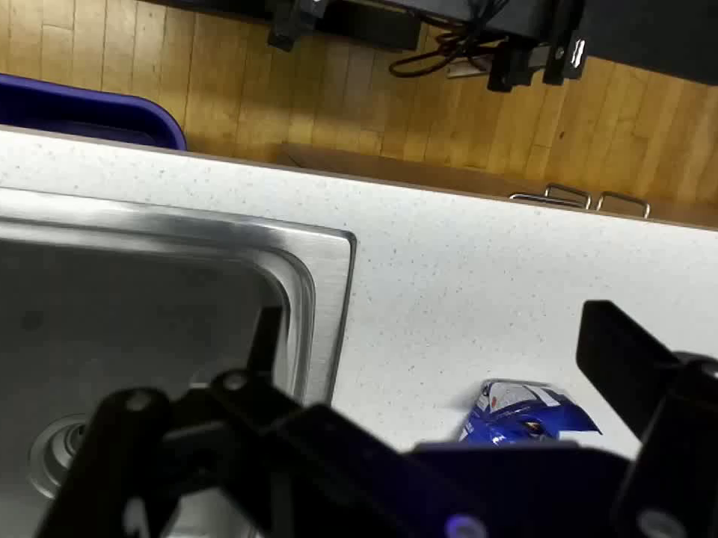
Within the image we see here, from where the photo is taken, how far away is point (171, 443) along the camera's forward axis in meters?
0.103

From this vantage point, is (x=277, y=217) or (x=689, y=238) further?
(x=689, y=238)

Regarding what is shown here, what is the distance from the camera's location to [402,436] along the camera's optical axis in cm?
54.6

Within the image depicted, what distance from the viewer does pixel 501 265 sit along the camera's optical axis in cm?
51.5

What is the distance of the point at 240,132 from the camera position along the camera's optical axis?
1.263m

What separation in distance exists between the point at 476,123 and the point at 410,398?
41.84 inches

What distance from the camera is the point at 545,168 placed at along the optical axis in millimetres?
1548

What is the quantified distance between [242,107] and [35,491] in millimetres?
904

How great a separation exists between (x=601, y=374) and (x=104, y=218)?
14.37 inches

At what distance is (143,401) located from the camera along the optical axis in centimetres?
10.6

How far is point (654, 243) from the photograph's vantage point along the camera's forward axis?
558 mm

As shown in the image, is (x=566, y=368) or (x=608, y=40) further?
(x=566, y=368)

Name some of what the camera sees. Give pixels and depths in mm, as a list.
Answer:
- packet (514, 410): 499 mm

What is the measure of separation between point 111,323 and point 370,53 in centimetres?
97.2

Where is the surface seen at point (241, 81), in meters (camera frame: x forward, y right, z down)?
(1.228, -0.268, -0.428)

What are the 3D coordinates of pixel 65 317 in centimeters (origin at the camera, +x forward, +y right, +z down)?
(54.3, -30.0, 4.9)

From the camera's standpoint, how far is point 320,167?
3.772 ft

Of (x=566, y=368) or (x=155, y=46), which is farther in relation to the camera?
(x=155, y=46)
